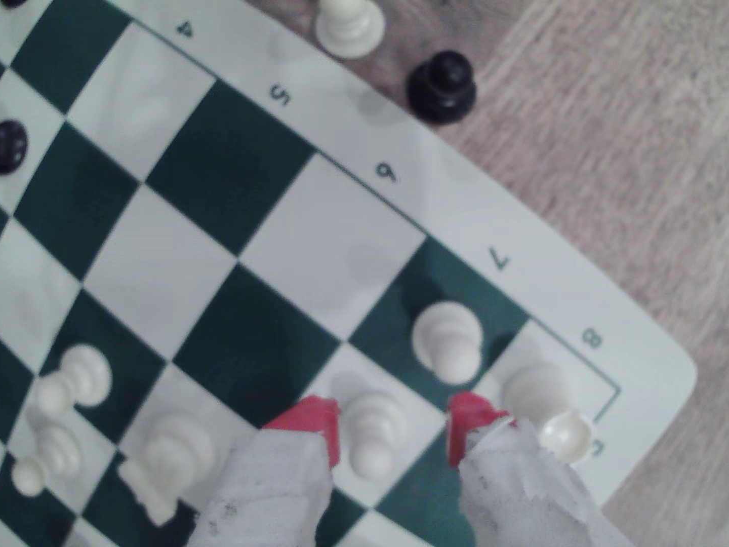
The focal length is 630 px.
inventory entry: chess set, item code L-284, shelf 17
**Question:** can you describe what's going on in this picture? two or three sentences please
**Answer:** a gripper with red-tipped fingers is reaching over a green and white chess board, with a white piece between its fingertips. several other white pieces stand nearby, and a black one and a white one sit off the board on a wood-look surface.

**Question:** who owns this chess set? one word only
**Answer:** unknown

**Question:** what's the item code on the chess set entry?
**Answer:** it's L-284

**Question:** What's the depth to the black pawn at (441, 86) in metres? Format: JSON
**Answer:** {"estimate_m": 0.137}

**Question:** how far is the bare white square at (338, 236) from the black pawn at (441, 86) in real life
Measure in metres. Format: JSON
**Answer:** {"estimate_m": 0.051}

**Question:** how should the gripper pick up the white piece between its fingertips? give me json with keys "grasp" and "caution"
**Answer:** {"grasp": "close gently around the body of the piece and lift straight up", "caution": "don't knock over the white pieces close by"}

